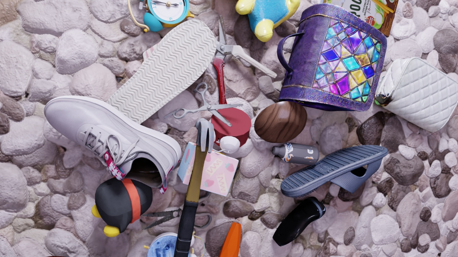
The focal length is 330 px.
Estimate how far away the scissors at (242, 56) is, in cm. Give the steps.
Edges: (219, 16), (276, 77)
Physical size parallel to the image plane: about 17.9 cm
Apparent size = sqrt((276 - 219)^2 + (77 - 16)^2) = 83 px
Depth = focal length * physical size / apparent size = 330 * 17.9 / 83 = 71.2 cm
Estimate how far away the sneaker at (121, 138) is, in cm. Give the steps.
Edges: (45, 105), (169, 171)
Physical size parallel to the image plane: about 25.7 cm
Apparent size = sqrt((169 - 45)^2 + (171 - 105)^2) = 140 px
Depth = focal length * physical size / apparent size = 330 * 25.7 / 140 = 60.6 cm
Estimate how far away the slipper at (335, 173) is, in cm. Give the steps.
Edges: (284, 178), (379, 166)
Physical size parallel to the image plane: about 22.3 cm
Apparent size = sqrt((379 - 284)^2 + (178 - 166)^2) = 96 px
Depth = focal length * physical size / apparent size = 330 * 22.3 / 96 = 76.7 cm
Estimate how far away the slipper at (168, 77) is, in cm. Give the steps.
Edges: (123, 113), (209, 27)
Physical size parallel to the image plane: about 24.6 cm
Apparent size = sqrt((209 - 123)^2 + (113 - 27)^2) = 122 px
Depth = focal length * physical size / apparent size = 330 * 24.6 / 122 = 66.5 cm
